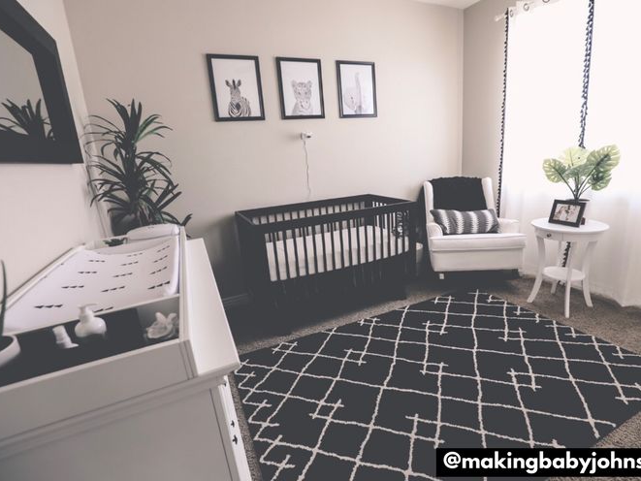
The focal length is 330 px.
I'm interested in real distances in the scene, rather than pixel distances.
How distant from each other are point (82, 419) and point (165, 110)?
2.40m

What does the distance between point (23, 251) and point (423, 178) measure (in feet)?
10.9

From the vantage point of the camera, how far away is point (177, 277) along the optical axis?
1091mm

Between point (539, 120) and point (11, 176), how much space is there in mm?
3450

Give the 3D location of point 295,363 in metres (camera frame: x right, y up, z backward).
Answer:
(-0.15, -0.74, -2.03)

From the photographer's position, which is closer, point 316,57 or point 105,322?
point 105,322

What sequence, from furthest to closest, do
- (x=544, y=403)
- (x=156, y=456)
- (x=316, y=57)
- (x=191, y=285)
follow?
(x=316, y=57) → (x=544, y=403) → (x=191, y=285) → (x=156, y=456)

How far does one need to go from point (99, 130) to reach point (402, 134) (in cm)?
261

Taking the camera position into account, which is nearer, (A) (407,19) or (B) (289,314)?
(B) (289,314)

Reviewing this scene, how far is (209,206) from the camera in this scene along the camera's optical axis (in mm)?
2753

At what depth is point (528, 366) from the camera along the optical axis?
1.80m

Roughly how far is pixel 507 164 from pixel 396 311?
190cm

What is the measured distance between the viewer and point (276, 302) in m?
2.41

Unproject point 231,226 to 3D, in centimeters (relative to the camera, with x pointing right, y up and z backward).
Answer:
(-75, 12, -286)

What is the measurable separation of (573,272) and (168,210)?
312 cm

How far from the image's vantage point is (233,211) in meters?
2.83

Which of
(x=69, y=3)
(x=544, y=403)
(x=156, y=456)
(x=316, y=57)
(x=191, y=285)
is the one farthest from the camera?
(x=316, y=57)

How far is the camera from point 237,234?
2897 millimetres

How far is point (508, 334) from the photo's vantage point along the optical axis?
7.00ft

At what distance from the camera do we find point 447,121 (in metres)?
3.60

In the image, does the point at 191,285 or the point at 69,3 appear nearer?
the point at 191,285

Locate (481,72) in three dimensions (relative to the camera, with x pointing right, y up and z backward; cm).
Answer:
(163, 170, -333)

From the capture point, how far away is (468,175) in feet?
12.1
